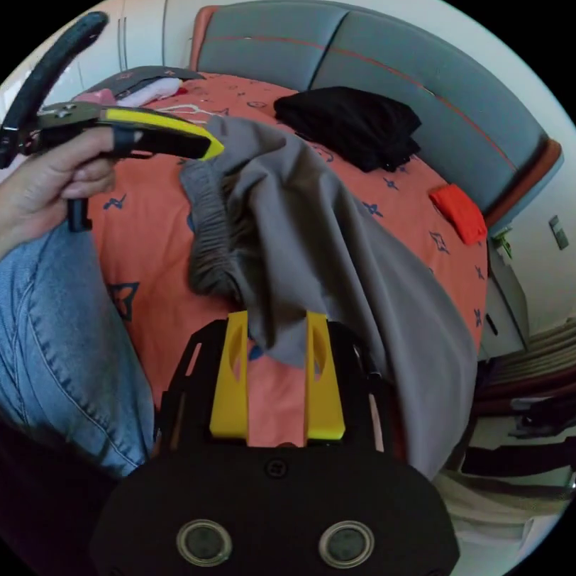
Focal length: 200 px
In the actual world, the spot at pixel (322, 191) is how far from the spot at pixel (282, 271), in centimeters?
11.9 cm.
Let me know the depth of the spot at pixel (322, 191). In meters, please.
0.236 m.
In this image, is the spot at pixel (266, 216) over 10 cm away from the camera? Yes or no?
Yes.
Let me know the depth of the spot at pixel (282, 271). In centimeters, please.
20.5 cm.
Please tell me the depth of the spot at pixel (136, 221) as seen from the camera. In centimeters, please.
26.1 cm.
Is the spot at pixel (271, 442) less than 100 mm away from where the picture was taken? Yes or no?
No.
